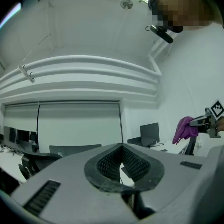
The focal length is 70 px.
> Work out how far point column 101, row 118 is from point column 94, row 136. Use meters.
approximately 0.379 meters
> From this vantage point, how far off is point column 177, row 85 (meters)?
approximately 0.973 meters
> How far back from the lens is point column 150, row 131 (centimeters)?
approximately 102.0 centimeters
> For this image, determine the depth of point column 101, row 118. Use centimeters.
approximately 129.6 centimeters
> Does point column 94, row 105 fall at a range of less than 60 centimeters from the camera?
no
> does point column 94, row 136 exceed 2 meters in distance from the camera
no
